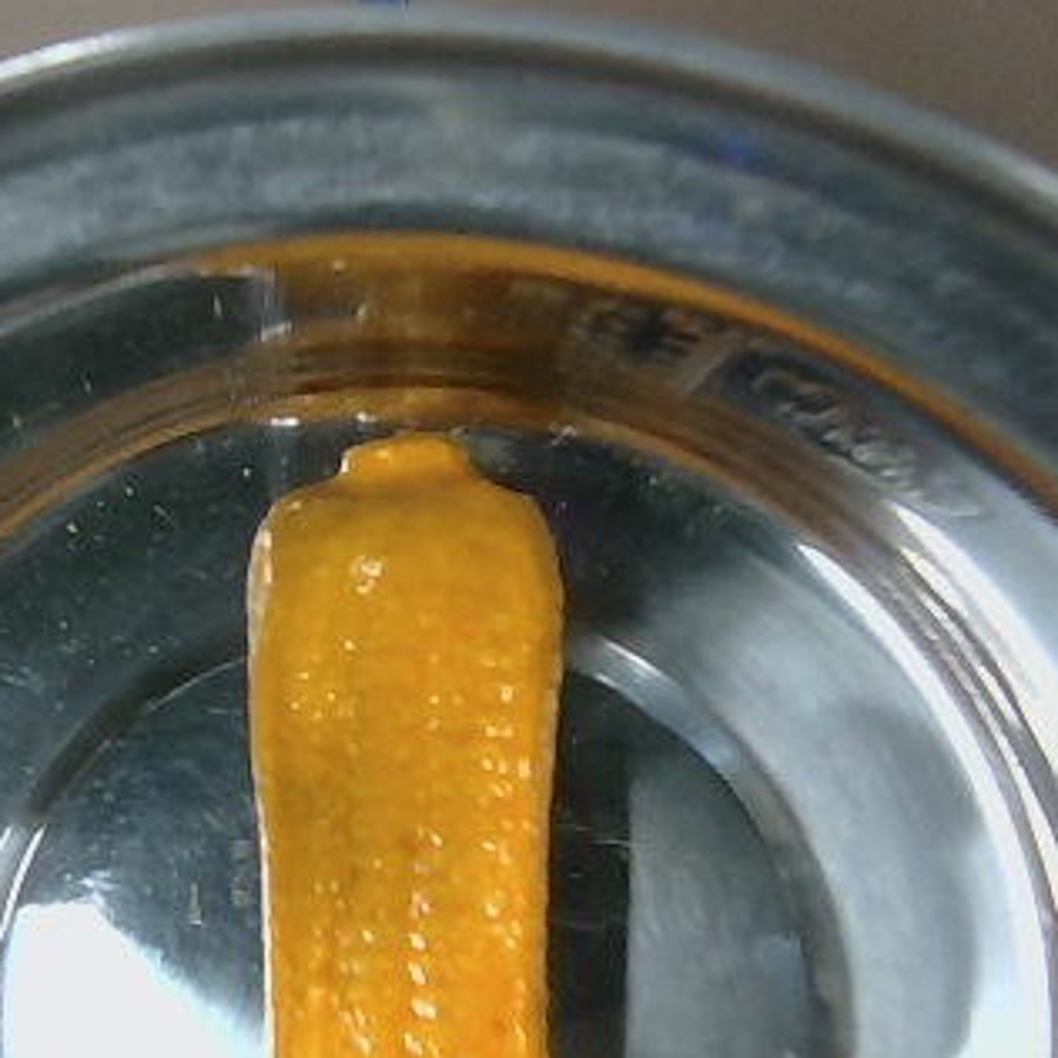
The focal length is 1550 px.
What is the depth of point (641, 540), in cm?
23.4
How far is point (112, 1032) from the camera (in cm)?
24.7
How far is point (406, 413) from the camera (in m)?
0.228
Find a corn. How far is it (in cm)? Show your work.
Pixel: (406, 574)
Edges: (266, 924), (544, 924)
Size in the image = 544 − 266 = 278 px
Actual size ≈ 3.7 cm
Depth = focal length × actual size ÷ size in the image = 1550 × 3.7 ÷ 278 = 20.6 cm
